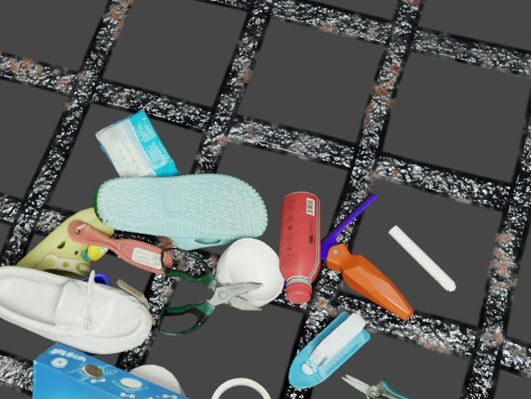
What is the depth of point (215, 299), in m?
1.073
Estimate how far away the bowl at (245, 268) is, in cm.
111.1
